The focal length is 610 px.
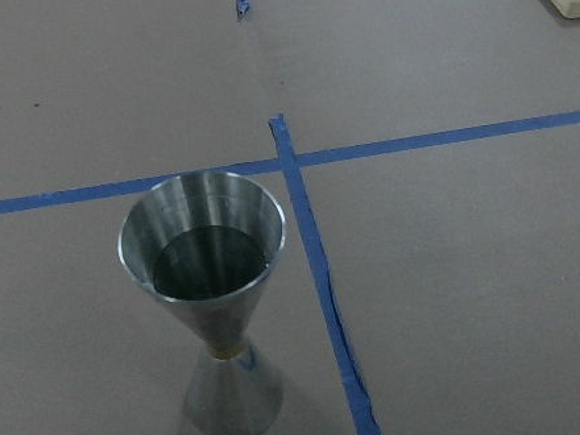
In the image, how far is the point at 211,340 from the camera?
0.204 m

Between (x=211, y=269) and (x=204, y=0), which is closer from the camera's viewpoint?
(x=211, y=269)

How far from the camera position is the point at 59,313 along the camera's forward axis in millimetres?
295

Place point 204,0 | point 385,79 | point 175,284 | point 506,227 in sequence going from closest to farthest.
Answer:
point 175,284 → point 506,227 → point 385,79 → point 204,0

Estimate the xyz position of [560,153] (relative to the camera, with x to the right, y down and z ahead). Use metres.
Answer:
(0.162, -0.038, 0.361)

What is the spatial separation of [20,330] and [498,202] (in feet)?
0.832

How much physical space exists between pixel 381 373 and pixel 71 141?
0.226 metres

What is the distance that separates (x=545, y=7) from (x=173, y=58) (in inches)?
10.99

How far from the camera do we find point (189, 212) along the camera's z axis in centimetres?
19.8

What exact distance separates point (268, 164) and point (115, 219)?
90mm

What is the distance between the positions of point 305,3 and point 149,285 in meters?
0.341

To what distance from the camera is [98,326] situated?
29.0 cm

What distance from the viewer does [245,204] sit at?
7.67 inches

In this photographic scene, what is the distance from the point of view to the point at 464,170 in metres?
0.352

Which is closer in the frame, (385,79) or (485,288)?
(485,288)

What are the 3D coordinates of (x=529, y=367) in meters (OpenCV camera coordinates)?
(0.109, 0.068, 0.274)

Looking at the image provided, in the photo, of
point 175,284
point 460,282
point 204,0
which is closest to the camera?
point 175,284

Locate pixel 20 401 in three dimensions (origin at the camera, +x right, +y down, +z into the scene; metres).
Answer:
(-0.116, 0.079, 0.267)

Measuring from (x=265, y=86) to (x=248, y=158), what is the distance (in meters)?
0.066

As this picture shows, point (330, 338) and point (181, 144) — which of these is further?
point (181, 144)

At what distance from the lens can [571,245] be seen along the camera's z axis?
1.042ft

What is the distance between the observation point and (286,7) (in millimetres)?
458

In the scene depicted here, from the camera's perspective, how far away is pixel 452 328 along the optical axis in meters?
0.287
